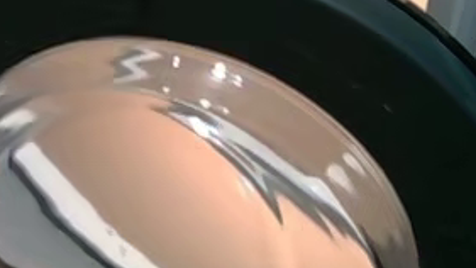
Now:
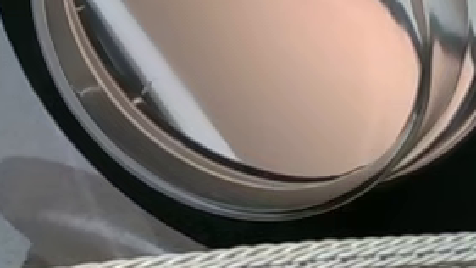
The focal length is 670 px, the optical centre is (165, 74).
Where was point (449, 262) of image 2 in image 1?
out of view
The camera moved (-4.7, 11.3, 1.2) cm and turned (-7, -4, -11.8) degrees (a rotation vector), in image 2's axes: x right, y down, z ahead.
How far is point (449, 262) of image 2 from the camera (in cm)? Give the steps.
Match in image 1: out of view, so can't triangulate
Depth by eye ≈ 34.8 cm
